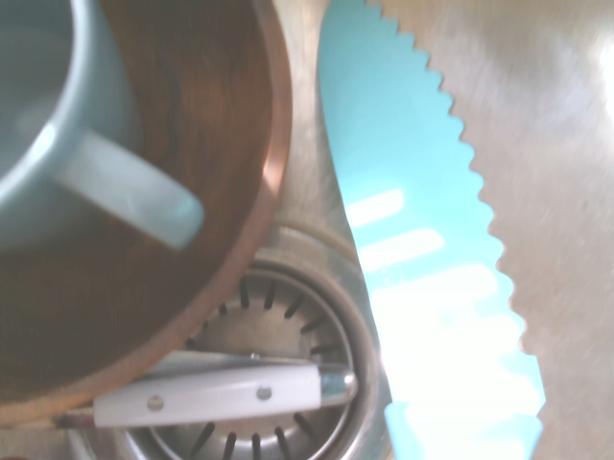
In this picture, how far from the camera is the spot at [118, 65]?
Relative to the camera, the spot at [118, 65] sits at a depth of 15.0 cm.
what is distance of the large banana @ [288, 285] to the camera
There isn't a large banana in this view.
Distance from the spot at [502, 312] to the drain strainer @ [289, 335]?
From the drain strainer @ [289, 335] to the spot at [502, 312] it is 7.9 cm.
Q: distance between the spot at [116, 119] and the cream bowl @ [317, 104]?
I don't see any cream bowl in this image.
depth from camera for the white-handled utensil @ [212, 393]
In this image, the depth of the white-handled utensil @ [212, 393] is roughly 19.2 cm.
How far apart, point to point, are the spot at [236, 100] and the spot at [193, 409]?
Measured in 3D, the distance from the spot at [236, 100] to the spot at [193, 409] is 10.2 cm.
